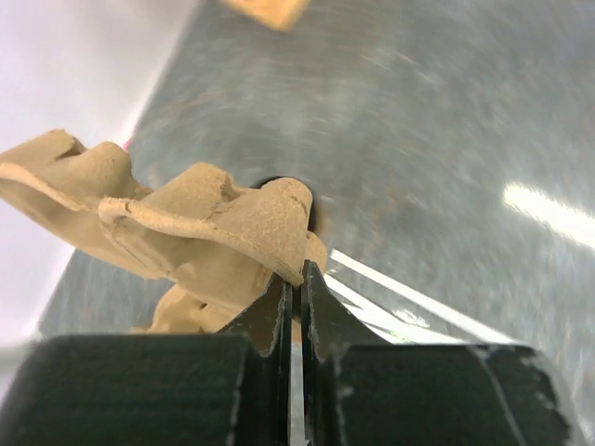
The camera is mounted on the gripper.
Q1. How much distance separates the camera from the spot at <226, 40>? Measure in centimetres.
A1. 52.5 centimetres

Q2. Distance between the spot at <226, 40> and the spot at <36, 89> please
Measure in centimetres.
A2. 25.3 centimetres

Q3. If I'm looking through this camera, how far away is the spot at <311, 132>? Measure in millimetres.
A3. 472 millimetres

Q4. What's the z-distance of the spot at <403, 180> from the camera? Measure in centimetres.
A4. 43.0 centimetres

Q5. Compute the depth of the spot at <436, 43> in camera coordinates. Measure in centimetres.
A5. 42.6 centimetres

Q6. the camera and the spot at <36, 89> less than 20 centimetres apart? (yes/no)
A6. no

